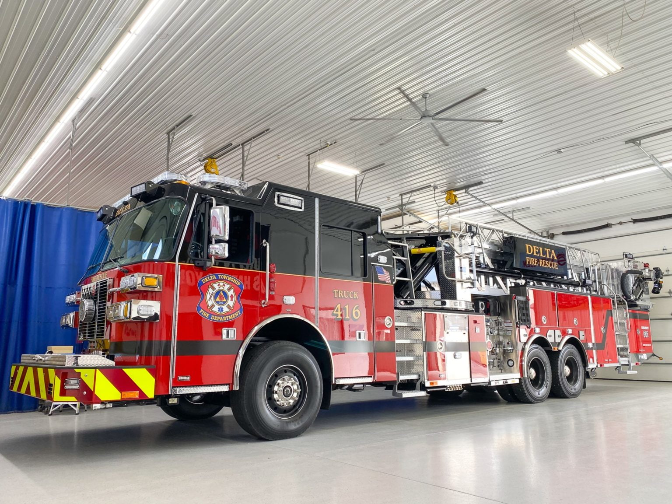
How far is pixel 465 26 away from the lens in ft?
27.9

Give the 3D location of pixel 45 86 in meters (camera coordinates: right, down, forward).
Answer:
(-5.76, -3.28, 10.02)

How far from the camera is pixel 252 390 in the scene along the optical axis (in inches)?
218

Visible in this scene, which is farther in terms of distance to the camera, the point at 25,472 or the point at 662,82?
the point at 662,82

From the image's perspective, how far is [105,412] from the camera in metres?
8.78

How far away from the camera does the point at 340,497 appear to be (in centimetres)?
374

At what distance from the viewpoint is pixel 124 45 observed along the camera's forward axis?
8.70 metres

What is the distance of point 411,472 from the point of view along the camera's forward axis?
14.6 ft

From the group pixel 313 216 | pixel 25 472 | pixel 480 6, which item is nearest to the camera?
pixel 25 472

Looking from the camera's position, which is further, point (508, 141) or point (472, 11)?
point (508, 141)

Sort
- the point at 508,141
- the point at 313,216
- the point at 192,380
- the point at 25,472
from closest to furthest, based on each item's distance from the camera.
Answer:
the point at 25,472 < the point at 192,380 < the point at 313,216 < the point at 508,141

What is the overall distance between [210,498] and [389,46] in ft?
25.6

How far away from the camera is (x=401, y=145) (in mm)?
13062

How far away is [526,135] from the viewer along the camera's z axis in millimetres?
12641

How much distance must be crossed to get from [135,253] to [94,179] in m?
11.1

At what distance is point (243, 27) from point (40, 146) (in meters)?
7.38

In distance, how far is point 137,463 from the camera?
4.78 meters

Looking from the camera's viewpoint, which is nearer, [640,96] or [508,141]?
[640,96]

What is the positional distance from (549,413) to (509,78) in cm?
637

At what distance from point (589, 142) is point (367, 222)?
8573 millimetres

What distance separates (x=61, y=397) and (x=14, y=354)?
15.7ft

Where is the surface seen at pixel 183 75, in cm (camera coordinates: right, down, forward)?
(-297, -343, 979)

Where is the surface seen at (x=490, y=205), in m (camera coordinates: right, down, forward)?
(5.53, -1.65, 18.08)
